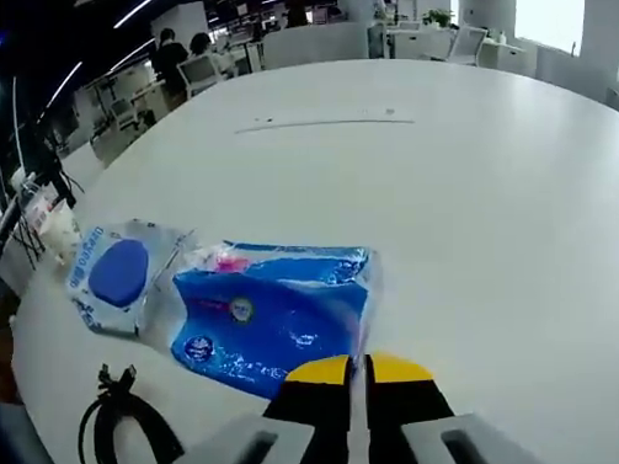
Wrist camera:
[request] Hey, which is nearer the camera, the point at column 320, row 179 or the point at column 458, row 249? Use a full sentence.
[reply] Checking the point at column 320, row 179 against the point at column 458, row 249, the one with less depth is the point at column 458, row 249.
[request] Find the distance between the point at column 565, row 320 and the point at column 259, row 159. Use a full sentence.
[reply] The estimated distance from the point at column 259, row 159 to the point at column 565, row 320 is 353 mm.
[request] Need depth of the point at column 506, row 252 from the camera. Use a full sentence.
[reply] The range from the camera to the point at column 506, row 252 is 155 mm.
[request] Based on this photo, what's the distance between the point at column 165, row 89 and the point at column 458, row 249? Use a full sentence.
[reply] The point at column 165, row 89 and the point at column 458, row 249 are 4213 mm apart.
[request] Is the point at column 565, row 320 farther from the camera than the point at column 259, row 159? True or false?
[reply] false
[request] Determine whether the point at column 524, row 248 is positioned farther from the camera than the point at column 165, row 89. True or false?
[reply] false
